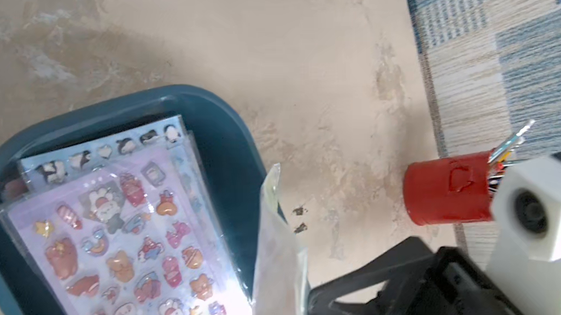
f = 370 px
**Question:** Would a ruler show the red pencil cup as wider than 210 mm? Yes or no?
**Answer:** No

